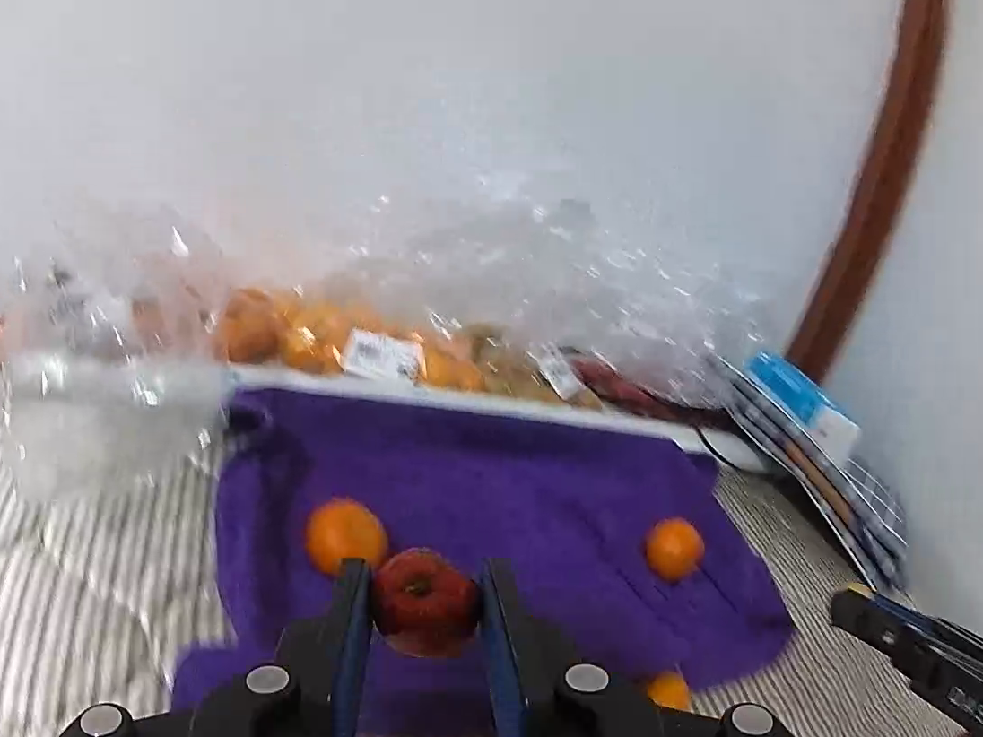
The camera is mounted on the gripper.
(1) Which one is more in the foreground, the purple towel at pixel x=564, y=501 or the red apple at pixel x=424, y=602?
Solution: red apple
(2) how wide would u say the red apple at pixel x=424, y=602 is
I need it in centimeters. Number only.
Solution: 2.3
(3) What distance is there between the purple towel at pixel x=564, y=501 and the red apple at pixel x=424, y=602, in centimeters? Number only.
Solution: 28.6
